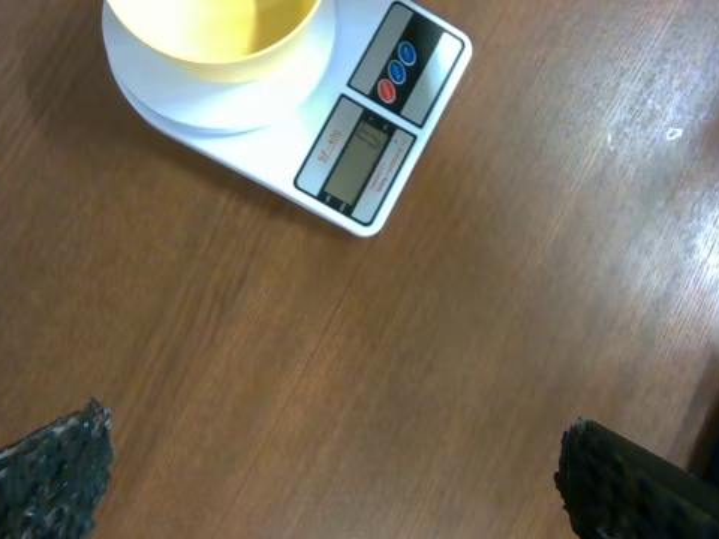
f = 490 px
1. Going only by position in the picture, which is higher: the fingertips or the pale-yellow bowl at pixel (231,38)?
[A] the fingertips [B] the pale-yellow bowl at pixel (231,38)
B
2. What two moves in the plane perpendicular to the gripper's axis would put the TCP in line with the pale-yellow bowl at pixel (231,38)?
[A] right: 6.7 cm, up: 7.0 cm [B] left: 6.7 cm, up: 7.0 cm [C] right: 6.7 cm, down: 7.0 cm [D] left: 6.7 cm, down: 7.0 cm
B
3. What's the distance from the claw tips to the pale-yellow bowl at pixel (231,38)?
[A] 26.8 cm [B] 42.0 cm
A
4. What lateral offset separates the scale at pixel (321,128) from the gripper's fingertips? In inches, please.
left: 0.5 in
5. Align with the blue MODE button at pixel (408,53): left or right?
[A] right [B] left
A
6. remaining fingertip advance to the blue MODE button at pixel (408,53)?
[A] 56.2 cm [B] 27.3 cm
B
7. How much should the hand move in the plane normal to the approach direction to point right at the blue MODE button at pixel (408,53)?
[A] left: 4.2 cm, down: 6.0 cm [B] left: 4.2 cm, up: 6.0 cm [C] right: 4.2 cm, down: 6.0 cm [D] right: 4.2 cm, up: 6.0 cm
D
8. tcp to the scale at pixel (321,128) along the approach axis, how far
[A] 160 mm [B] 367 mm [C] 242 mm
C
